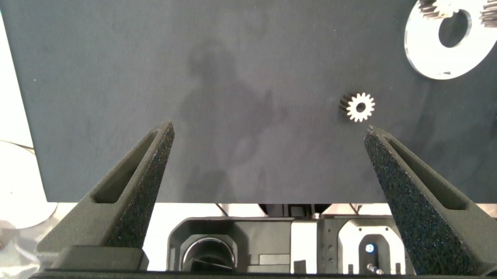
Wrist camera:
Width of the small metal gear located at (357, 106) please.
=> 4.4cm
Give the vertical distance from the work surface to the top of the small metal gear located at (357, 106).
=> 2.3cm
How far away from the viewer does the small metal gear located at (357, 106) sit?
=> 36.6cm
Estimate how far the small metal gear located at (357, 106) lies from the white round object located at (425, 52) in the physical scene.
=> 12.2cm
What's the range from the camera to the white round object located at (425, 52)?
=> 35.7cm
